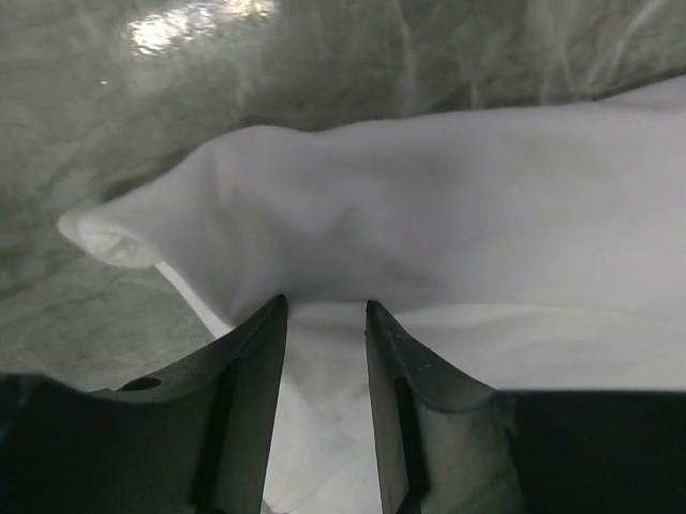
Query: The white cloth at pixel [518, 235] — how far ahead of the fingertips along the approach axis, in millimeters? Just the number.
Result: 14
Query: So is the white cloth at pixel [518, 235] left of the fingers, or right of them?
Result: right
